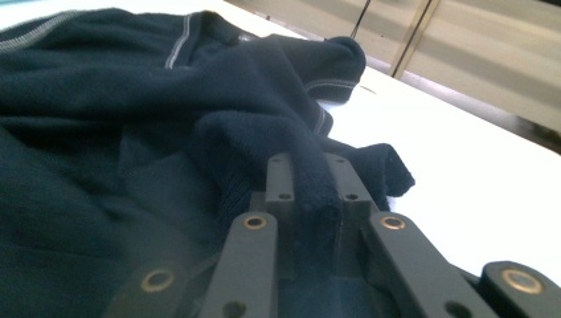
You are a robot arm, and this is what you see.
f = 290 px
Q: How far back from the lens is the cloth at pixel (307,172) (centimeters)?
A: Roughly 9.3 cm.
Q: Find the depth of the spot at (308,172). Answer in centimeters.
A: Roughly 9.3 cm.
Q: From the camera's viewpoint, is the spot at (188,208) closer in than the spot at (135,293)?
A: No.
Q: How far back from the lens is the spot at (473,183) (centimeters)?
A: Roughly 25.7 cm.
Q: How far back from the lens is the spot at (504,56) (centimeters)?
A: Roughly 115.7 cm.
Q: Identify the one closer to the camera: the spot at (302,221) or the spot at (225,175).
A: The spot at (302,221).
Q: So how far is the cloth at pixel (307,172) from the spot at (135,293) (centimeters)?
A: Roughly 5.8 cm.
